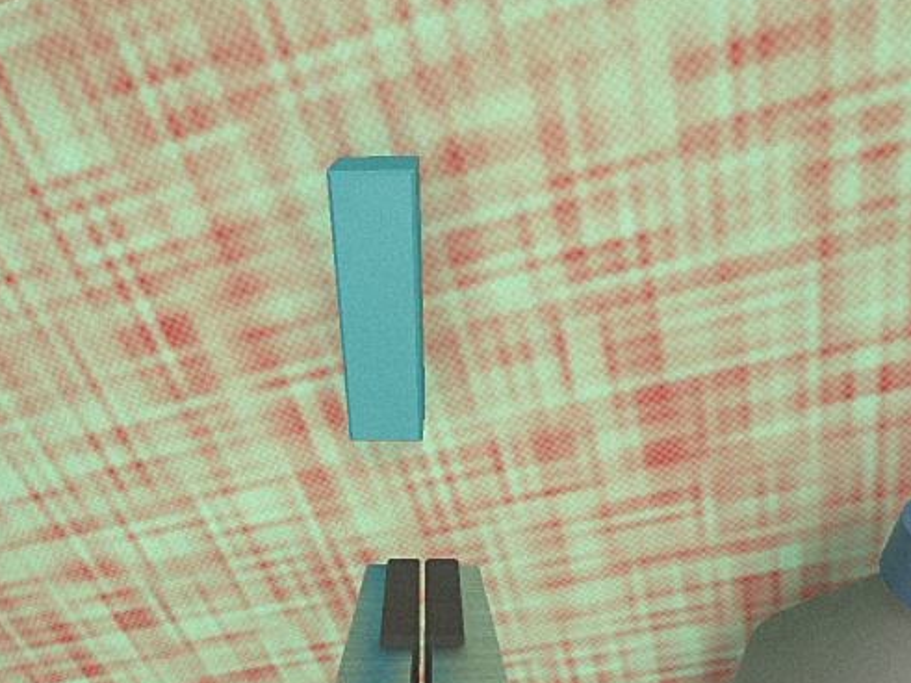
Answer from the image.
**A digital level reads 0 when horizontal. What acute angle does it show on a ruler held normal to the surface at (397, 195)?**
90 deg

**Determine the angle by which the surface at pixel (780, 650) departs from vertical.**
14 deg

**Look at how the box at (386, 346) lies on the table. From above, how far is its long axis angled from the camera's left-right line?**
90 deg

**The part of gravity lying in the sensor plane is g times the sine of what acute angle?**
24 deg

